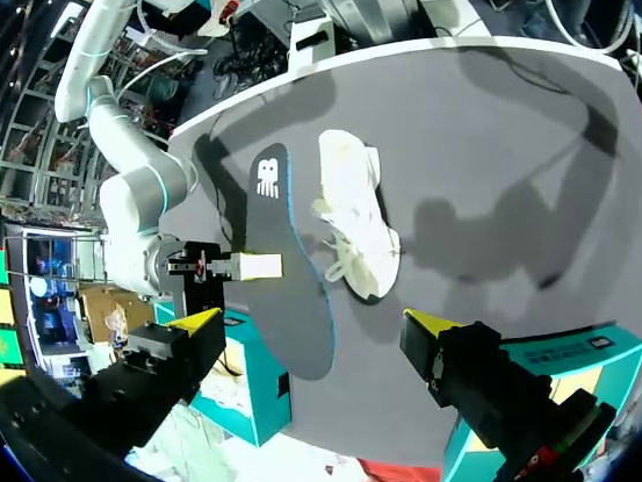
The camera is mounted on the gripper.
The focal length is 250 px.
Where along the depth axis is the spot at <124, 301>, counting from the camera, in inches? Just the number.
81.2

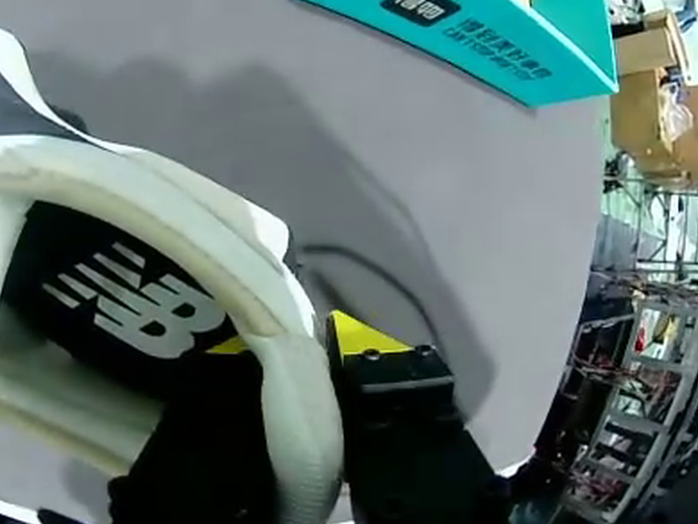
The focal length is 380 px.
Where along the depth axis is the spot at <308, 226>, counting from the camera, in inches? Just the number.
13.2

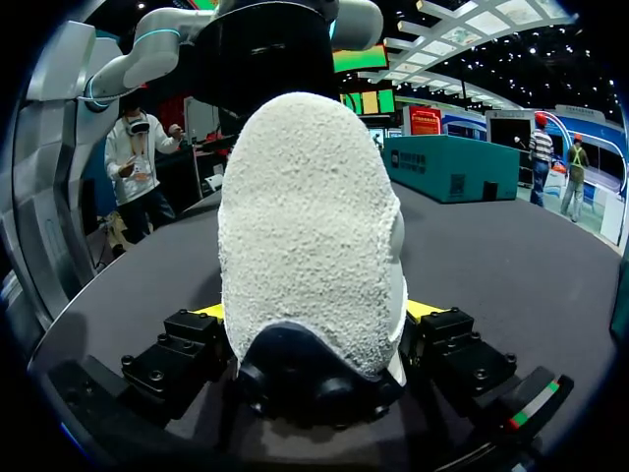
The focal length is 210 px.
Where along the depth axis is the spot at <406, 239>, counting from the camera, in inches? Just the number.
9.7

